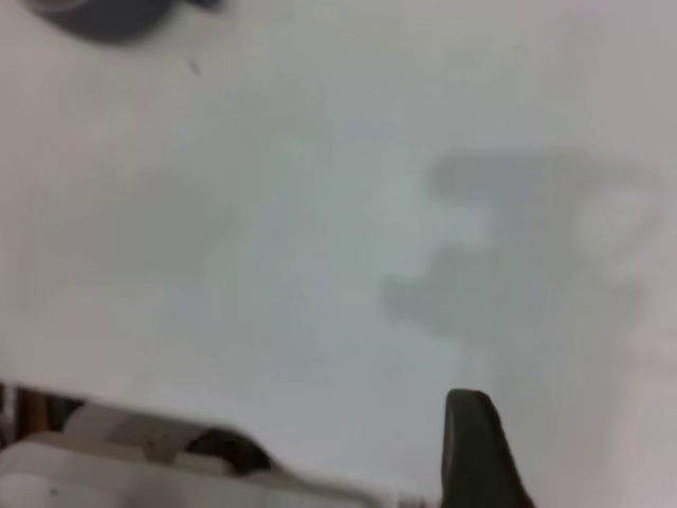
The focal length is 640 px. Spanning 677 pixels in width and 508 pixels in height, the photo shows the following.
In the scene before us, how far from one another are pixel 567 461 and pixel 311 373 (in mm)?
177

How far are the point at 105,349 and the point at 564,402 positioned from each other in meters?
0.312

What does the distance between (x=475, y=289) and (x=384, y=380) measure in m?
0.086

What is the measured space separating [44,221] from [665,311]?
0.416 m

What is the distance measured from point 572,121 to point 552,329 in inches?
5.23

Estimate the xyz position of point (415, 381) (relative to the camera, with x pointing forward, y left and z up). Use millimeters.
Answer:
(431, -55, -82)

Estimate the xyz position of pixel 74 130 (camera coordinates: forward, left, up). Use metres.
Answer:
(0.443, 0.176, 0.088)

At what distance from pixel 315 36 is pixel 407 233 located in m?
0.140

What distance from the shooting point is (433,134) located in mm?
415

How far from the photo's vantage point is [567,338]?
41.8 cm

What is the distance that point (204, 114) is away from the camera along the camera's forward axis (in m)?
0.430

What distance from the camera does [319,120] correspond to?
422 mm

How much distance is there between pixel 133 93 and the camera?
0.435 m

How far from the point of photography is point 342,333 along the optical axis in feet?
1.421

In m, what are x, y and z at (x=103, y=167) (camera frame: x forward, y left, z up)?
(0.442, 0.157, 0.063)

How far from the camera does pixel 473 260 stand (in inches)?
16.52

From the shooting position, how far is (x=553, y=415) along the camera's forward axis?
423 mm

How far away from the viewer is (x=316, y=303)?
433mm
